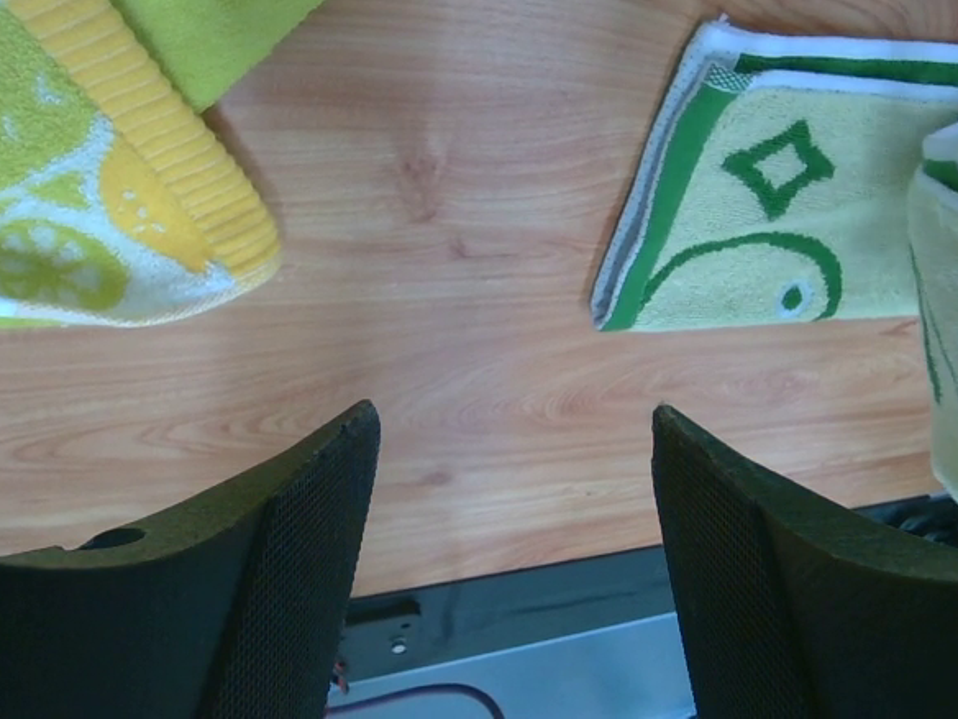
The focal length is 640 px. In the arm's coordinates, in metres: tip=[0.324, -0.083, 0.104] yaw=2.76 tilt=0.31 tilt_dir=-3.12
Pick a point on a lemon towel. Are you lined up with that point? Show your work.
Lemon towel: at (97, 194)
Where the gripper would land: (438, 209)
Error right in the image ≈ -0.091 m
Error up in the image ≈ 0.028 m
Image right, in the arm's axes = (cos(yaw), sin(yaw)) = (cos(2.76), sin(2.76)) = (-0.928, 0.372)
Image up, in the arm's axes = (-sin(yaw), cos(yaw)) = (-0.372, -0.928)
Move = error right × image right + error up × image up = -0.091 × (-0.928, 0.372) + 0.028 × (-0.372, -0.928) = (0.074, -0.060) m
New position = tip + move = (0.324, -0.083) + (0.074, -0.060) = (0.398, -0.143) m
Length of the move = √(0.074² + (-0.060)²) = 0.095 m
Lined up (within 0.02 m)? 0.095 ≥ 0.02, so no
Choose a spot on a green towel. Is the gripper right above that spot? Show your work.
Green towel: at (753, 227)
Where the gripper would land: (438, 209)
Error right in the image ≈ 0.121 m
Error up in the image ≈ -0.023 m
Image right, in the arm's axes = (cos(yaw), sin(yaw)) = (cos(2.76), sin(2.76)) = (-0.928, 0.372)
Image up, in the arm's axes = (-sin(yaw), cos(yaw)) = (-0.372, -0.928)
Move = error right × image right + error up × image up = 0.121 × (-0.928, 0.372) + (-0.023) × (-0.372, -0.928) = (-0.104, 0.066) m
New position = tip + move = (0.324, -0.083) + (-0.104, 0.066) = (0.220, -0.017) m
Length of the move = √((-0.104)² + 0.066²) = 0.123 m
Lined up (within 0.02 m)? 0.123 ≥ 0.02, so no
